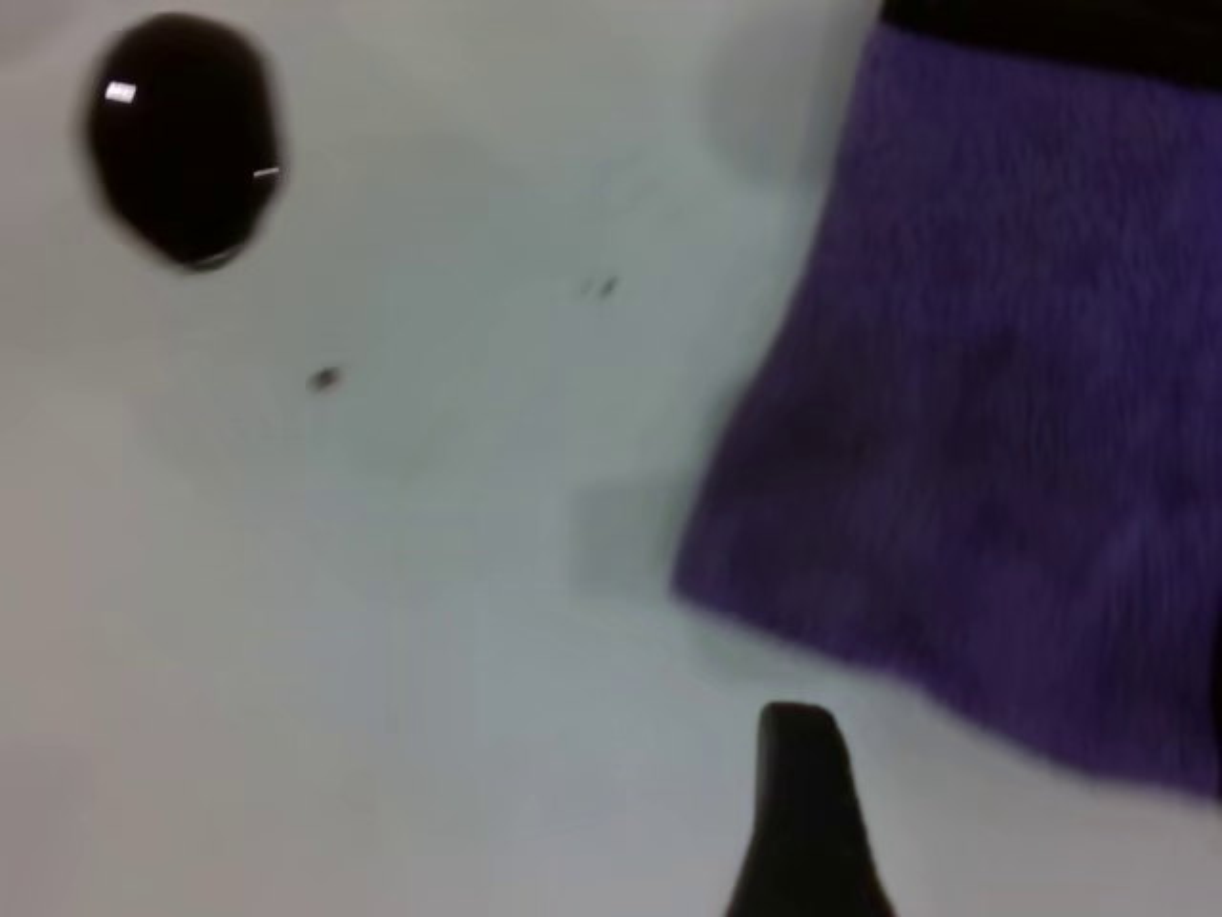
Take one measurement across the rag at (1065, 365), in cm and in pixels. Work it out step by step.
Physical span ≈ 10.9 cm
Edge pixels: (939, 698), (1174, 80)
Apparent span = √((1174 - 939)² + (698 - 80)²) = 661 px
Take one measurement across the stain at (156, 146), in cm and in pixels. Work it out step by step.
Physical span ≈ 3.6 cm
Edge pixels: (89, 156), (275, 129)
Apparent span = √((275 - 89)² + (156 - 129)²) = 188 px
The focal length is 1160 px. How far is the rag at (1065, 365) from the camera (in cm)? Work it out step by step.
Distance = focal length · physical span / apparent span = 1160 · 10.9 / 661 = 19.1 cm
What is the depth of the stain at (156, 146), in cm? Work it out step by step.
Distance = focal length · physical span / apparent span = 1160 · 3.6 / 188 = 22.2 cm
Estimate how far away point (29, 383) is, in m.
0.229
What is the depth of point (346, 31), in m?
0.211
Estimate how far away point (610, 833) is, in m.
0.235
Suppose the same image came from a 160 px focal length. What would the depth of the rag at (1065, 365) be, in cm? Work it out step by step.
Distance = focal length · physical span / apparent span = 160 · 10.9 / 661 = 2.6 cm
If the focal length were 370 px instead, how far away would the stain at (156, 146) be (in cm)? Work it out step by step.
Distance = focal length · physical span / apparent span = 370 · 3.6 / 188 = 7.1 cm
